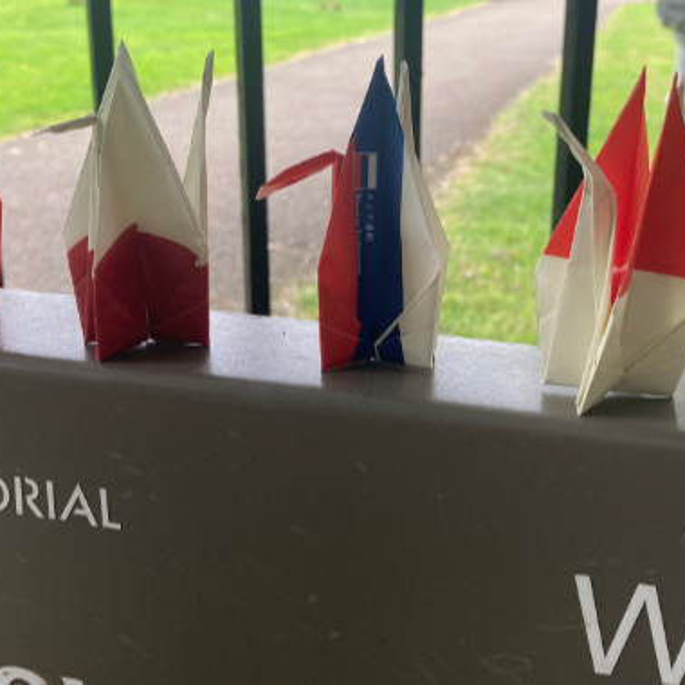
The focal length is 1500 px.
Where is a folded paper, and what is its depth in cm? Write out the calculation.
Pixel: (626, 264)
Opposite edges: (590, 408), (644, 73)
Size in the image = √((644 - 590)² + (408 - 73)²) = 339 px
Real size ≈ 10.7 cm
Distance from the camera = focal length × real size / size in the image = 1500 × 10.7 / 339 = 47.3 cm
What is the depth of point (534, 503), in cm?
46.2
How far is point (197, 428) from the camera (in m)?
0.483
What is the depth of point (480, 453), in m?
0.463
